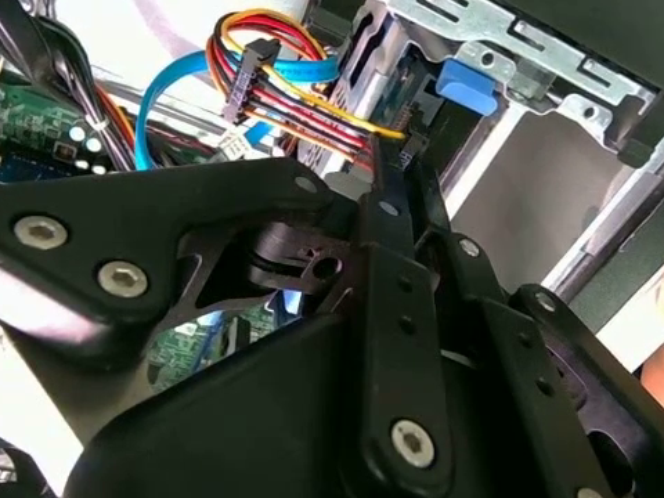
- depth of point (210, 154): 28.7 cm.
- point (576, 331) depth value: 11.3 cm.
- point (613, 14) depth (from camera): 12.1 cm.
